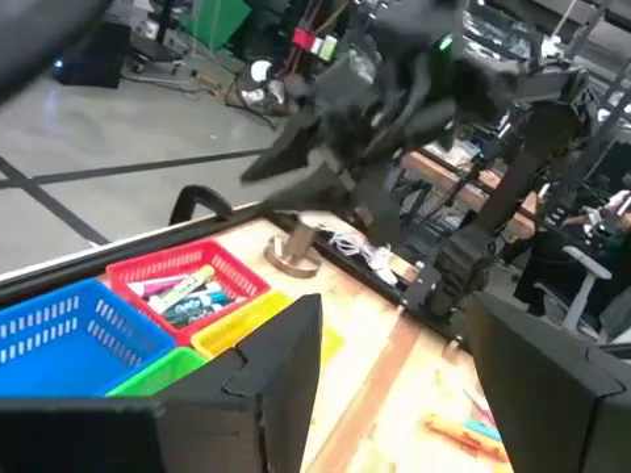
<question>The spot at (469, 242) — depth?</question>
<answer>66.4 centimetres</answer>
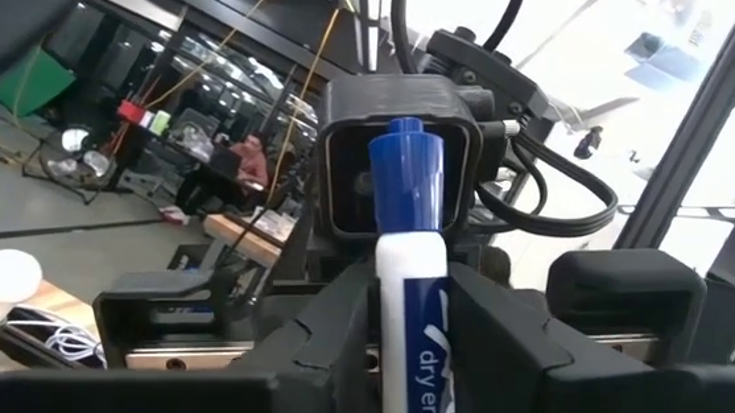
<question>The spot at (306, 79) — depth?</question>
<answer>438.0 centimetres</answer>
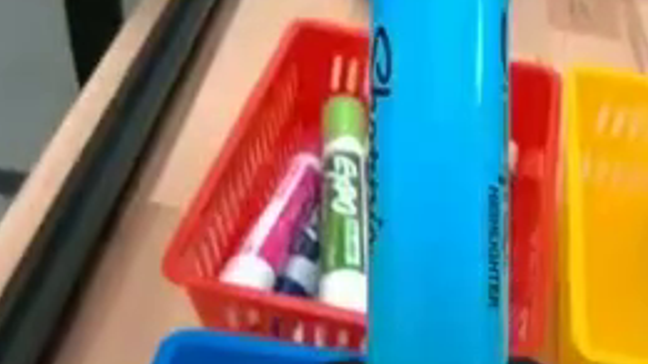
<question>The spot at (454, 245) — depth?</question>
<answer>9.1 centimetres</answer>
